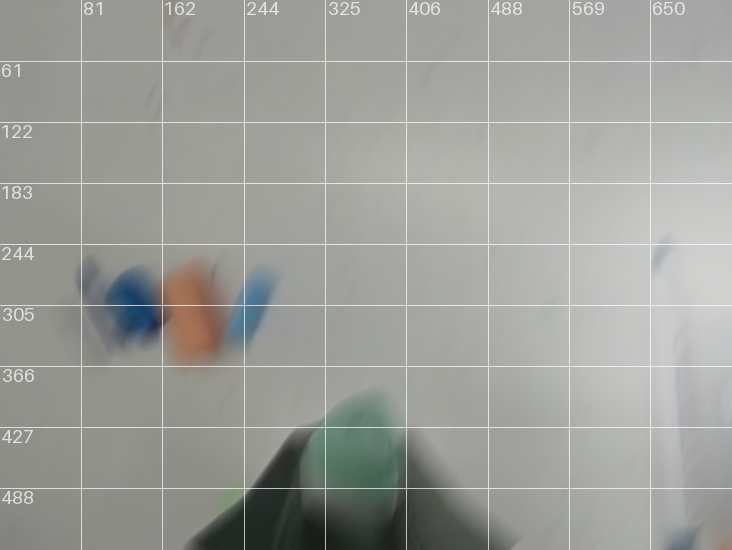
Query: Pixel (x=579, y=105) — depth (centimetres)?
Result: Approximately 30.2 cm.
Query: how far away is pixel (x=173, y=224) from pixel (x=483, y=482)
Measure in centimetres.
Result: Estimated: 19.2 cm.
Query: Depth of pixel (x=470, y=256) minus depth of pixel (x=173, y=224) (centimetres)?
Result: Estimated -6.2 cm.
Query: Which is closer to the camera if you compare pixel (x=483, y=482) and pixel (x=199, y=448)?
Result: Pixel (x=483, y=482) is closest.
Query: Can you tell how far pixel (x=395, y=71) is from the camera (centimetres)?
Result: Looks like 33.5 cm.
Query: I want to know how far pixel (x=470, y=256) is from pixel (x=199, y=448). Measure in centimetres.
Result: They're about 16.2 cm apart.
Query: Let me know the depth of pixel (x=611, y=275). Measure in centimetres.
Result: Somewhere near 29.5 cm.
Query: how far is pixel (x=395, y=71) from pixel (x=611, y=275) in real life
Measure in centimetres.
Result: Just about 12.6 cm.
